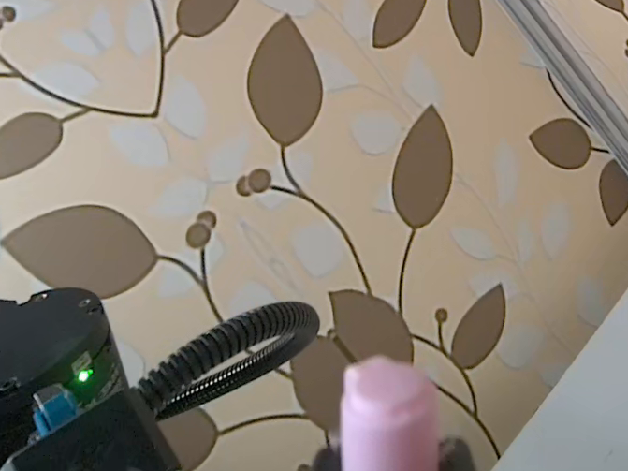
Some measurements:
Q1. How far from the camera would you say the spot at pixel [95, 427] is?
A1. Somewhere near 15.8 centimetres.

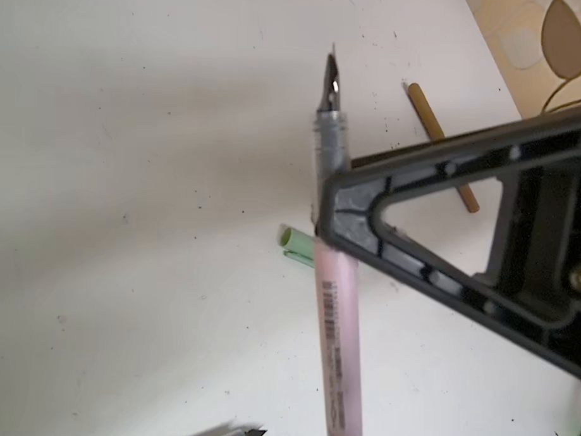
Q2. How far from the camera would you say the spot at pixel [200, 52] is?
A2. Somewhere near 29.4 centimetres.

